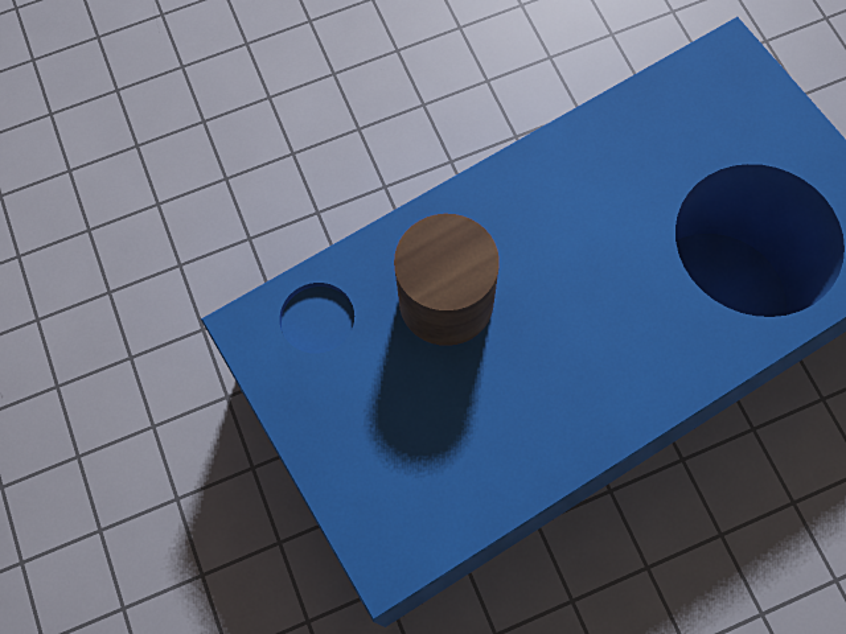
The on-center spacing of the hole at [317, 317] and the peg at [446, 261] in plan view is 1.4 inches.
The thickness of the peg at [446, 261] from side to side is 1.0 inches.
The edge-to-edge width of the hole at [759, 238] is 1.8 inches.
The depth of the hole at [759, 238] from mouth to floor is 1.9 inches.
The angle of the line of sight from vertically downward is 20°.
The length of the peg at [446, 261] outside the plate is 1.1 inches.
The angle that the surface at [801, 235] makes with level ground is 90°.
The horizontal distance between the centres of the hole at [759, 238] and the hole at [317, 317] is 4.9 inches.
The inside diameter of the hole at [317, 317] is 0.8 inches.
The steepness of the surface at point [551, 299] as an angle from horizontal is 0°.
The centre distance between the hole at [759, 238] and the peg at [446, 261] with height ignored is 3.5 inches.
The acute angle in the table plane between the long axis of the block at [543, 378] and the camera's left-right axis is 32°.
